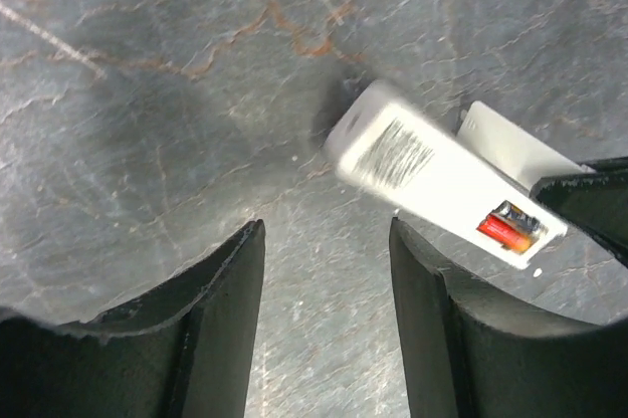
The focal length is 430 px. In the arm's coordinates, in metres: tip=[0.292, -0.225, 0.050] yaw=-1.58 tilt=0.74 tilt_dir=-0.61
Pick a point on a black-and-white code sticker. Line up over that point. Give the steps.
Black-and-white code sticker: at (393, 161)
Going straight down, the gripper lands at: (284, 200)
Error right in the image ≈ 0.037 m
Error up in the image ≈ 0.017 m
Image right, in the arm's axes = (cos(yaw), sin(yaw)) = (cos(-1.58), sin(-1.58)) = (-0.009, -1.000)
Image up, in the arm's axes = (-sin(yaw), cos(yaw)) = (1.000, -0.009)
Move = error right * image right + error up * image up = 0.037 * (-0.009, -1.000) + 0.017 * (1.000, -0.009) = (0.017, -0.037) m
Target = tip + move = (0.292, -0.225) + (0.017, -0.037) = (0.309, -0.262) m
Length of the move = sqrt(0.017^2 + (-0.037)^2) = 0.041 m
Already lined up (within 0.02 m)? 0.041 >= 0.02, so no
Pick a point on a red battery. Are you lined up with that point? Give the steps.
Red battery: at (493, 226)
Going straight down, the gripper lands at: (284, 200)
Error right in the image ≈ 0.094 m
Error up in the image ≈ -0.020 m
Image right, in the arm's axes = (cos(yaw), sin(yaw)) = (cos(-1.58), sin(-1.58)) = (-0.009, -1.000)
Image up, in the arm's axes = (-sin(yaw), cos(yaw)) = (1.000, -0.009)
Move = error right * image right + error up * image up = 0.094 * (-0.009, -1.000) + (-0.020) * (1.000, -0.009) = (-0.021, -0.094) m
Target = tip + move = (0.292, -0.225) + (-0.021, -0.094) = (0.271, -0.319) m
Length of the move = sqrt((-0.021)^2 + (-0.094)^2) = 0.096 m
Lined up (within 0.02 m)? 0.096 >= 0.02, so no
